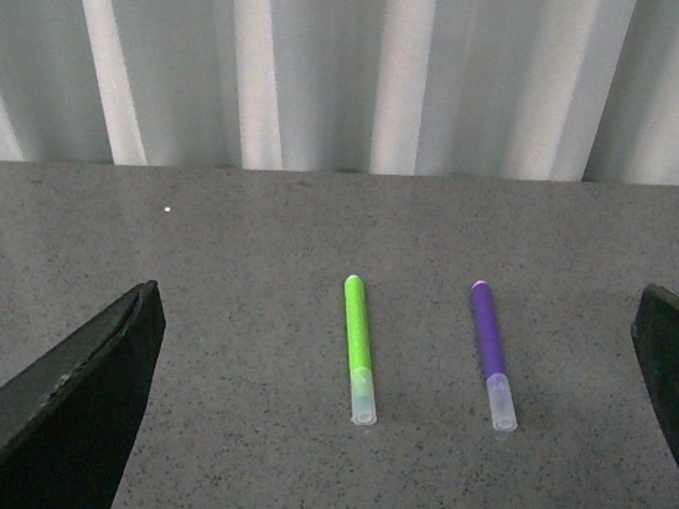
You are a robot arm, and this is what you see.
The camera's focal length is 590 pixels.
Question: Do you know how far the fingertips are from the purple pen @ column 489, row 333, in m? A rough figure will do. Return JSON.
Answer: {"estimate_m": 0.38}

